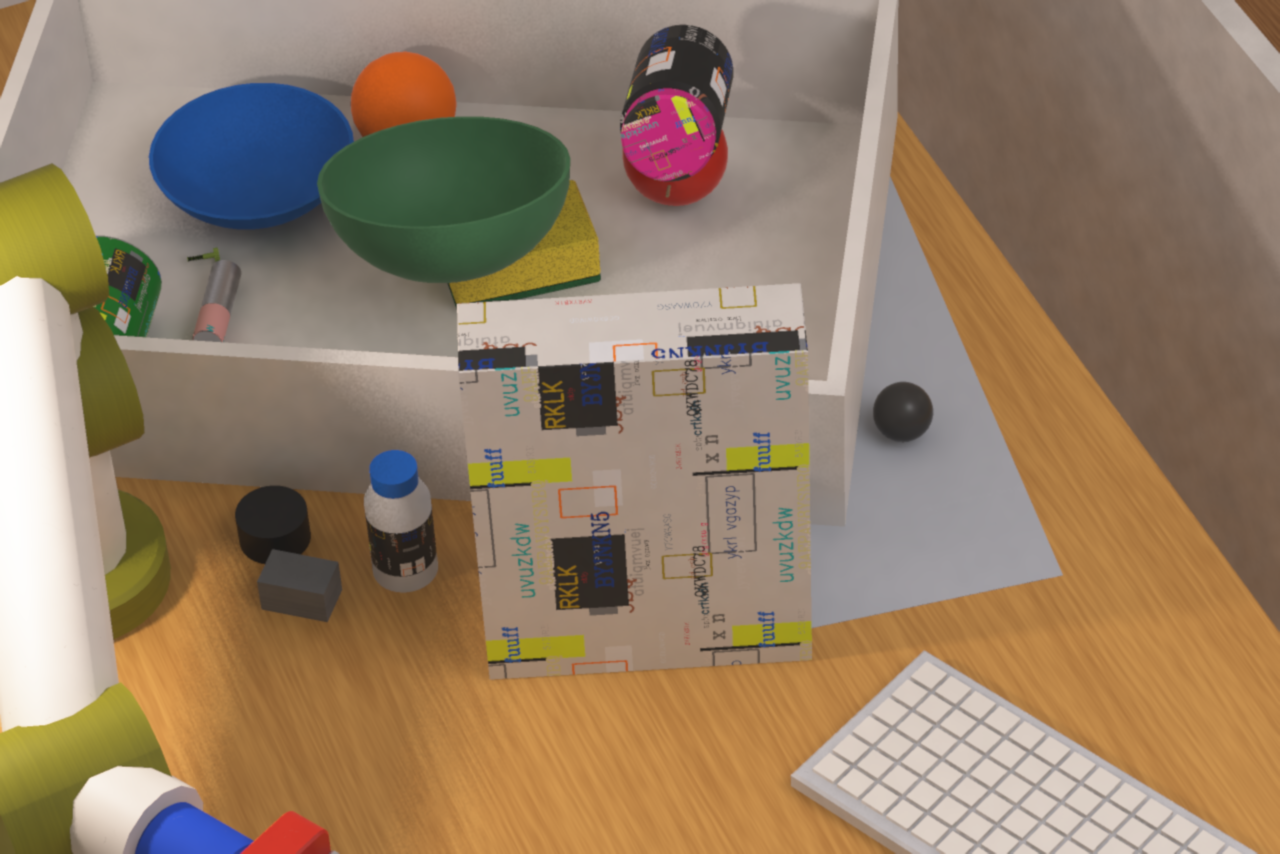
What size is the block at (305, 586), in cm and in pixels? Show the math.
Actual size ≈ 5.3 cm
Edges: (259, 578), (340, 593)
Size in the image = √((340 − 259)² + (593 − 578)²) = 82 px
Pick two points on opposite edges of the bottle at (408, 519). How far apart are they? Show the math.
Actual size ≈ 4.1 cm
Edges: (367, 524), (432, 517)
Size in the image = √((432 − 367)² + (524 − 517)²) = 65 px
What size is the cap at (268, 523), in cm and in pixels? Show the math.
Actual size ≈ 4.6 cm
Edges: (237, 529), (308, 517)
Size in the image = √((308 − 237)² + (529 − 517)²) = 72 px
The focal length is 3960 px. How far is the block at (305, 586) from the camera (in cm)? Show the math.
Distance = focal length × actual size / size in the image = 3960 × 5.3 / 82 = 256.0 cm
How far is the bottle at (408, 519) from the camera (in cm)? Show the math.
Distance = focal length × actual size / size in the image = 3960 × 4.1 / 65 = 249.8 cm
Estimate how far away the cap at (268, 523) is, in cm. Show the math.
Distance = focal length × actual size / size in the image = 3960 × 4.6 / 72 = 253.0 cm
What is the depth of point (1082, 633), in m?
2.488
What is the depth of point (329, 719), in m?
2.463
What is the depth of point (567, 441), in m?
2.330
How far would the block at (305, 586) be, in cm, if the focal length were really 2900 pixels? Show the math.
Distance = focal length × actual size / size in the image = 2900 × 5.3 / 82 = 187.4 cm
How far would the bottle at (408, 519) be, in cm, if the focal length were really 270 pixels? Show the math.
Distance = focal length × actual size / size in the image = 270 × 4.1 / 65 = 17.0 cm
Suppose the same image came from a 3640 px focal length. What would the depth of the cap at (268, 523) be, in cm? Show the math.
Distance = focal length × actual size / size in the image = 3640 × 4.6 / 72 = 232.6 cm
